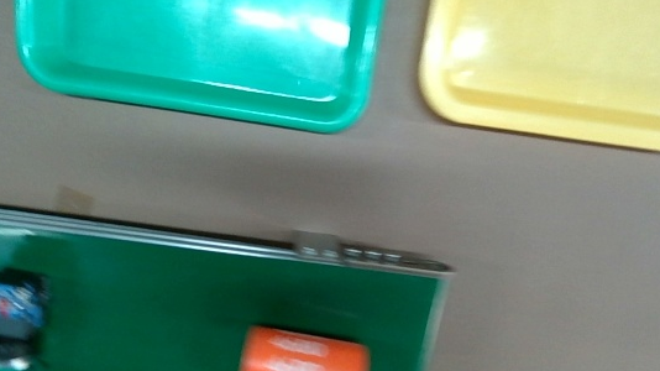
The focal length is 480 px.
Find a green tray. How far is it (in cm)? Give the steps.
Position in the image: (253, 38)
Edges: (19, 45), (376, 45)
Span in pixels = 376 - 19 = 357 px
Actual span ~ 25.5 cm
Depth = focal length * actual span / span in pixels = 480 * 25.5 / 357 = 34.3 cm
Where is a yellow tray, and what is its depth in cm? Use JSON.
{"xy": [572, 47], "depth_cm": 35.7}
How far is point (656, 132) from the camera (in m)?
0.358
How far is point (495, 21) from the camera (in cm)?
35.2
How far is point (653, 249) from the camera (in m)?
0.408
